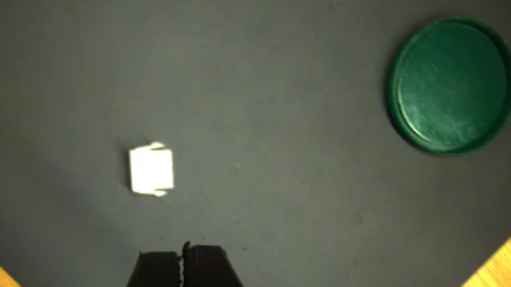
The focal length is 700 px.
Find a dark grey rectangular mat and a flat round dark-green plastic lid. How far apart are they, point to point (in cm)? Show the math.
Dark grey rectangular mat: at (242, 120), depth: about 37.6 cm
Flat round dark-green plastic lid: at (452, 86), depth: about 38.1 cm
Offset in the image plane: about 11.5 cm
Depth offset = 38.1 - 37.6 = 0.5 cm
Straight-line distance = sqrt(offset in the image plane^2 + depth offset^2) = sqrt(11.5^2 + 0.5^2) = 11.5 cm
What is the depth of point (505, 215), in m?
0.403
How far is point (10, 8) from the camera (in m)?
0.346
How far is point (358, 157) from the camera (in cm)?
39.1
